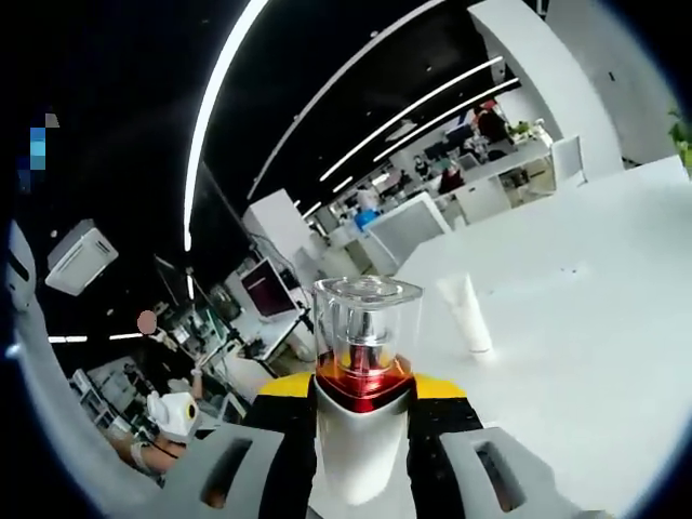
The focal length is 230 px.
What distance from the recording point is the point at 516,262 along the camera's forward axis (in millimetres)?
530

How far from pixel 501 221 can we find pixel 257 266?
1015 millimetres

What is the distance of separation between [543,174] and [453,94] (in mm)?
2745

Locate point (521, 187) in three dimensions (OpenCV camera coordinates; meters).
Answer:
(2.794, -1.447, 3.070)

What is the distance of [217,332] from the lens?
1258 mm

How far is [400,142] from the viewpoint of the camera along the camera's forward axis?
4.900 m

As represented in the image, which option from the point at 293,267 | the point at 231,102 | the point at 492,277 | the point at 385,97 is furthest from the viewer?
the point at 293,267

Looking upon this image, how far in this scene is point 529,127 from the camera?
312.9cm

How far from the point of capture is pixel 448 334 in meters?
0.476

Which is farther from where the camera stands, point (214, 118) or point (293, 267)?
point (293, 267)

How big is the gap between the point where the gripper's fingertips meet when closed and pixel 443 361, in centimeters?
34.8

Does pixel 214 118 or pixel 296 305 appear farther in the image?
pixel 214 118

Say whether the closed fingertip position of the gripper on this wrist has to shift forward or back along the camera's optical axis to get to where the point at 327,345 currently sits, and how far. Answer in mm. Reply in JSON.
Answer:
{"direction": "back", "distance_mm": 36}

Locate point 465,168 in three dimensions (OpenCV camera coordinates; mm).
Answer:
(1831, -1799, 3427)

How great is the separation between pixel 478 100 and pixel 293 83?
4311mm

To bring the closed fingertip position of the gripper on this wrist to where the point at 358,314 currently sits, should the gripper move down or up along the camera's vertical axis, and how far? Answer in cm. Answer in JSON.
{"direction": "up", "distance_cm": 4.0}

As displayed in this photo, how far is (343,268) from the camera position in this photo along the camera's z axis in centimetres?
400.0

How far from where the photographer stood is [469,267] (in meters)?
0.674

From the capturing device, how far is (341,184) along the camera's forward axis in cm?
540.5

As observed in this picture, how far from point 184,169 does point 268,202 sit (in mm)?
2734

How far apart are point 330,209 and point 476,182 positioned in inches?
161.45

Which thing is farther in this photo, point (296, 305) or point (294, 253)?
point (294, 253)

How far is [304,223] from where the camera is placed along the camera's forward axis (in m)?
4.838

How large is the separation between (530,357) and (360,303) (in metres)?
0.368

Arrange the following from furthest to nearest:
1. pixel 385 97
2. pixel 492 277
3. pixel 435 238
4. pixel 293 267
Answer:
pixel 293 267, pixel 385 97, pixel 435 238, pixel 492 277

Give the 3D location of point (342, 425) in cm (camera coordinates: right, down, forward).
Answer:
(-0.8, 6.7, 8.3)

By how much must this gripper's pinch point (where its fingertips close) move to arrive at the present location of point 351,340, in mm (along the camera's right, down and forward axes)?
(-15, -29, -45)
